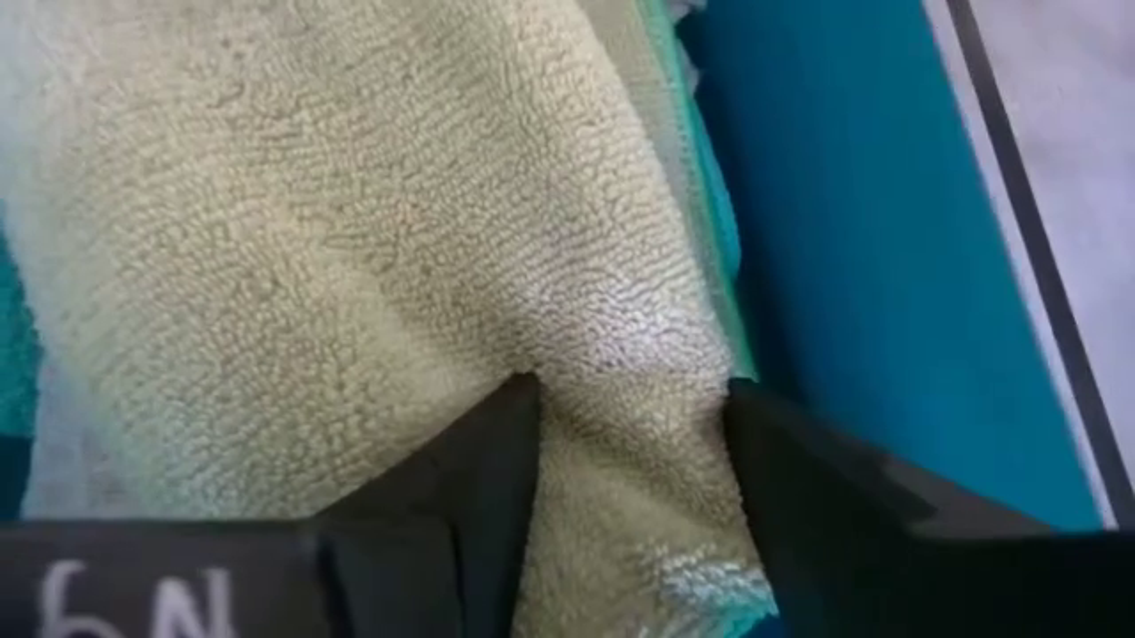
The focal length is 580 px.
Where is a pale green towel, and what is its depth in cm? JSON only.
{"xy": [621, 335], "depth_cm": 10.4}
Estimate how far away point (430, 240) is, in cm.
10.6
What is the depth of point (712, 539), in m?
0.098
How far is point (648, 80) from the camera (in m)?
0.122
